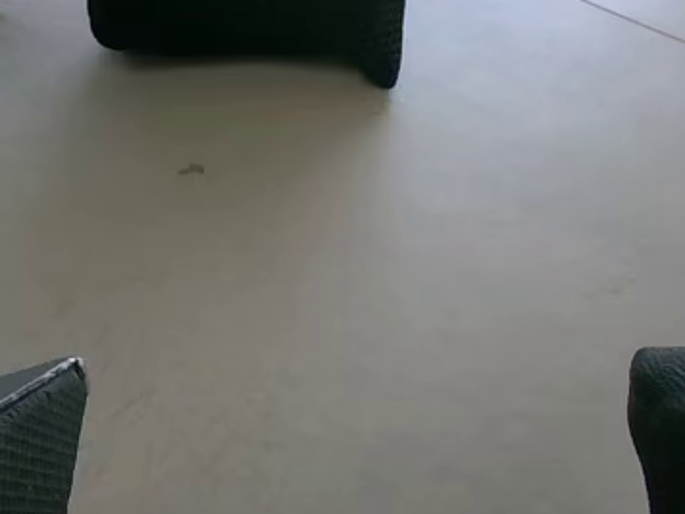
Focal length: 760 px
the point at 218,54 distance from viewpoint: 0.287 m.
camera depth of the point at 518,124: 0.265 m.
greater camera distance (the point at 431,112, the point at 684,324): The point at 431,112.
d_depth(the point at 524,16, the point at 93,310): 0.130 m.
